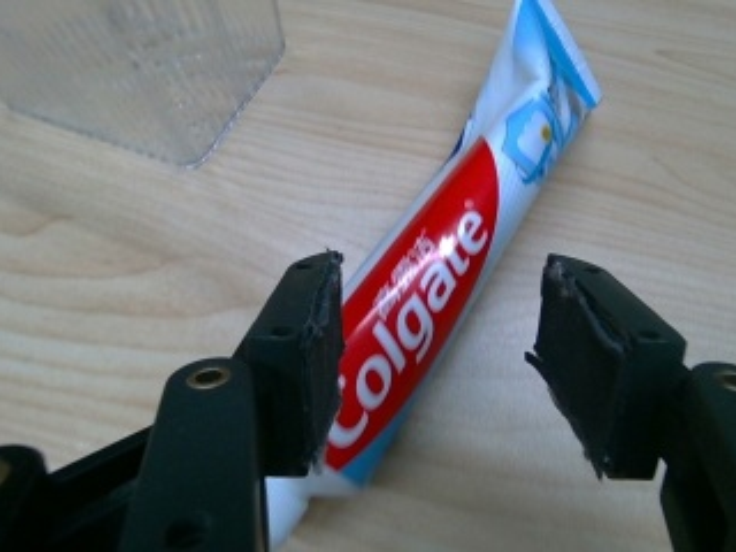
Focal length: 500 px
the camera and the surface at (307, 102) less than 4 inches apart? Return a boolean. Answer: false
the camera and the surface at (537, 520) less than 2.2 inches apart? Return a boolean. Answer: false
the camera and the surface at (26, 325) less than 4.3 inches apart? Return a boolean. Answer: false
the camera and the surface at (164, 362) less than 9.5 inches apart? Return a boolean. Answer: true
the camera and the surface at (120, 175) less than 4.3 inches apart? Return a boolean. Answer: false
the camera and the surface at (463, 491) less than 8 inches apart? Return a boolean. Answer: true
